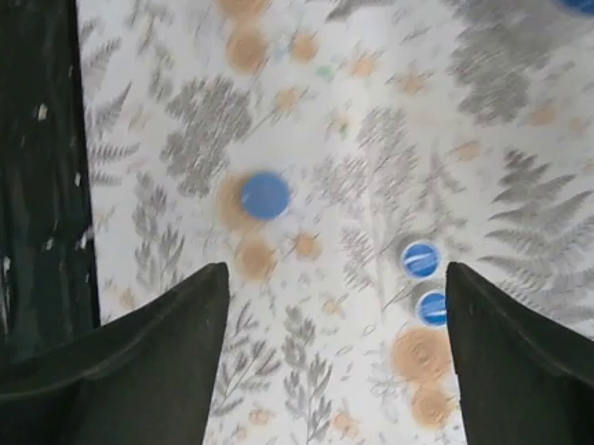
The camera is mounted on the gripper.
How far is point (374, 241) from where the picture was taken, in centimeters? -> 38.8 centimeters
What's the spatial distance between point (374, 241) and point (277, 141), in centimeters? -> 9.9 centimeters
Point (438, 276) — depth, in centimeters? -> 38.6 centimeters
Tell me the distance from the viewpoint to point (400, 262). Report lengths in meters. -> 0.388 meters
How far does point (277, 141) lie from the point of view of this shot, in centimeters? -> 38.2 centimeters
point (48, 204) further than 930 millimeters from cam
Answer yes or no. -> no
